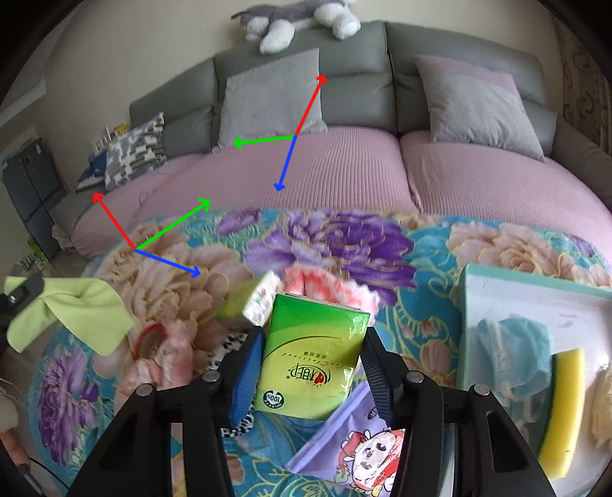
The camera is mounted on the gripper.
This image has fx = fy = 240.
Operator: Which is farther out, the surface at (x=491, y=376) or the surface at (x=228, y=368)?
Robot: the surface at (x=491, y=376)
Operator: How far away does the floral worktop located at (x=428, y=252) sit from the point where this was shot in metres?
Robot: ~0.235 m
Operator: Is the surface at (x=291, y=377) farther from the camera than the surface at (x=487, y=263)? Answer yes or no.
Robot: no
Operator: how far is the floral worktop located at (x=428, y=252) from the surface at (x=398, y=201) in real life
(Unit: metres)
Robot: ~0.156 m
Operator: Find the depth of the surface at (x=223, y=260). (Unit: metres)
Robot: ~0.284 m
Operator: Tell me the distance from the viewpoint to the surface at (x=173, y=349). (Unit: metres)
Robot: ~0.160 m
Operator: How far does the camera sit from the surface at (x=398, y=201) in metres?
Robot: ~0.359 m
